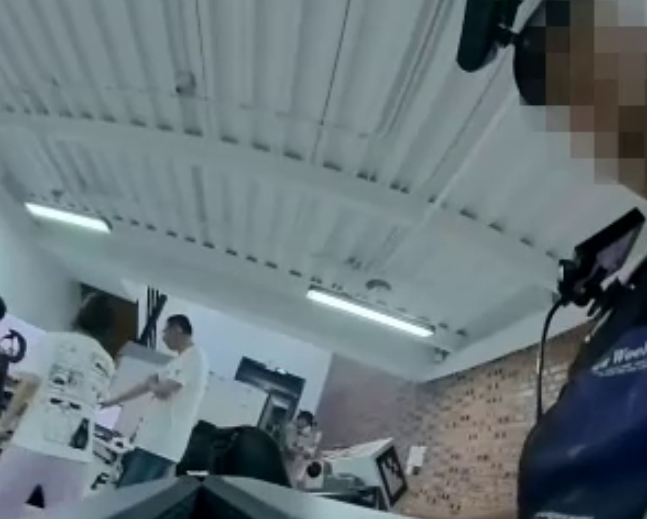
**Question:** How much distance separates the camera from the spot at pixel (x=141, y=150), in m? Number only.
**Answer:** 2.233

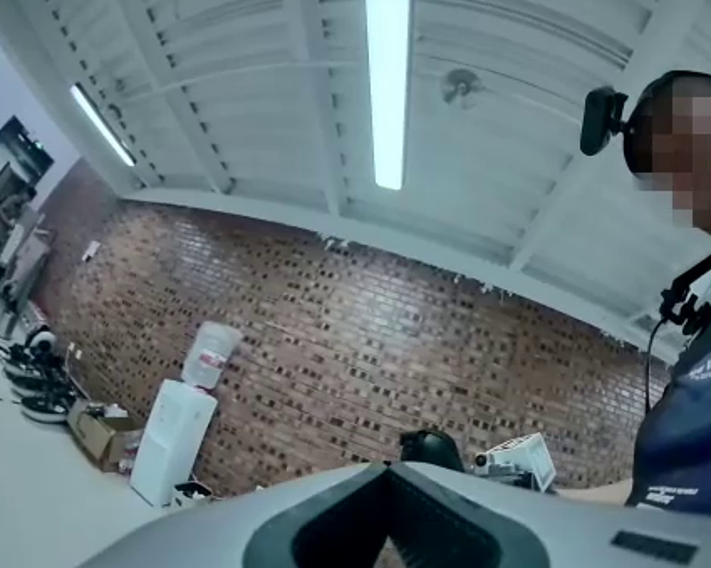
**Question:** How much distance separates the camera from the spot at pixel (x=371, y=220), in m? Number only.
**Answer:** 2.456

